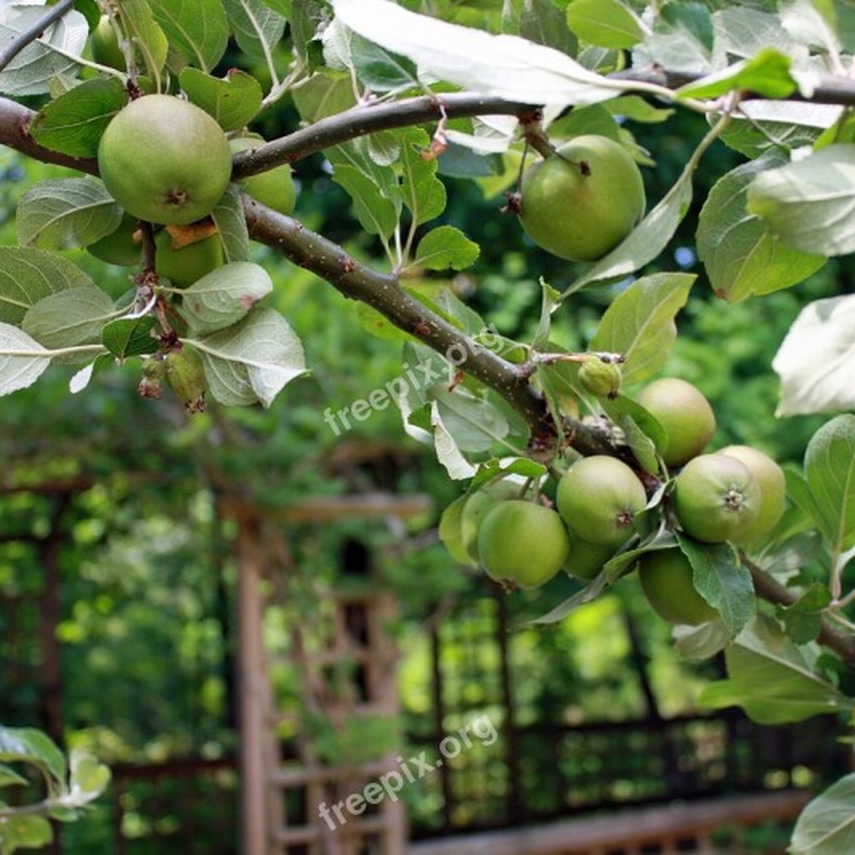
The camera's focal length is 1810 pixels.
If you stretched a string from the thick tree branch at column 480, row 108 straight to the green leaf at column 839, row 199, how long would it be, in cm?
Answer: 13.3
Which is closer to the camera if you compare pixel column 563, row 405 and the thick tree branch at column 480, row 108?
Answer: thick tree branch at column 480, row 108
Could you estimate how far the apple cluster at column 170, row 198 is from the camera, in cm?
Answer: 59.9
